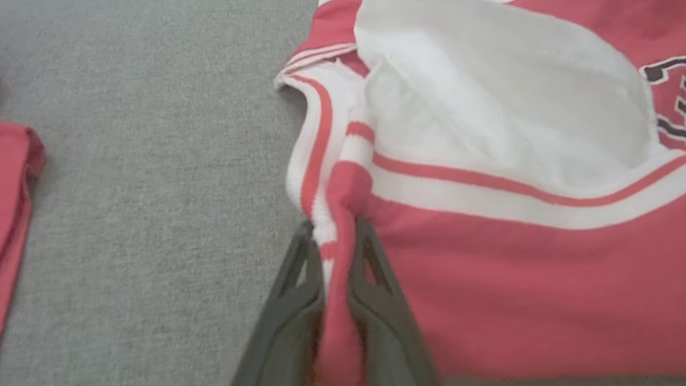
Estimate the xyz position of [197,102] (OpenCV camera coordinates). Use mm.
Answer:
(-68, -42, 196)

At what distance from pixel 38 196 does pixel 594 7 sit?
0.970ft

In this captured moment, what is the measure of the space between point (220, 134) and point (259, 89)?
35 millimetres

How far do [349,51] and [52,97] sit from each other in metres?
0.144

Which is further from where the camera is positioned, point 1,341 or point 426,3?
point 426,3

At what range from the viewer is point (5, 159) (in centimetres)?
15.5

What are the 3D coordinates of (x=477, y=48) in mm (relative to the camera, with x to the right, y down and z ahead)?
(55, -59, 172)

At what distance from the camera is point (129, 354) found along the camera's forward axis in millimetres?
127

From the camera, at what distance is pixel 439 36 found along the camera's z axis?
0.172 meters

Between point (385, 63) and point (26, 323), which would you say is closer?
point (26, 323)

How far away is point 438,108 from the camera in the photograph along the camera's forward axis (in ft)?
0.527

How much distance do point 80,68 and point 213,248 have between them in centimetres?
13.7

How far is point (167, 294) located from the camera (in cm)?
13.9

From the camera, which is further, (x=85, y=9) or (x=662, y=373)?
(x=85, y=9)

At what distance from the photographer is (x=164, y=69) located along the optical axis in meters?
0.212

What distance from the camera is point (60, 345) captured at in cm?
12.8

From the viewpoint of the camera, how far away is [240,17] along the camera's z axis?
250 millimetres

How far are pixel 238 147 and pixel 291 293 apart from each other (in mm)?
112

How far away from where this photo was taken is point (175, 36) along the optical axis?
233mm

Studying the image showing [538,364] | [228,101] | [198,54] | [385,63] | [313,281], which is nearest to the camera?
[313,281]

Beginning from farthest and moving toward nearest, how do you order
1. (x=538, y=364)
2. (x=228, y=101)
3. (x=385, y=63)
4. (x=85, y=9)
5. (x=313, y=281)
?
(x=85, y=9), (x=228, y=101), (x=385, y=63), (x=538, y=364), (x=313, y=281)

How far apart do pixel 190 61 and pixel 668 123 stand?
23.1cm

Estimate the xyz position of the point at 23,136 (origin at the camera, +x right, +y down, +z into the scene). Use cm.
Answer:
(-12.3, -2.2, 15.7)
